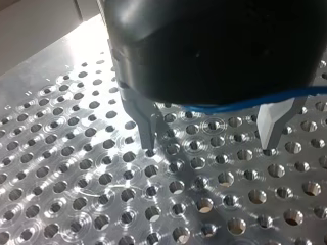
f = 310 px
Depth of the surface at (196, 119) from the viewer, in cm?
I'd say 20.8 cm.

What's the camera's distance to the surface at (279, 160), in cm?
Its depth is about 17.3 cm.

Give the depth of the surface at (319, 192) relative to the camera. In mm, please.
Its depth is about 156 mm.

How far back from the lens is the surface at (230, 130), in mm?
Looks like 195 mm.

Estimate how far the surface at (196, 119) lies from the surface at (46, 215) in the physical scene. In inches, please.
I'd say 4.2 in.

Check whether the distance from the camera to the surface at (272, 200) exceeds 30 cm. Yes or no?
no

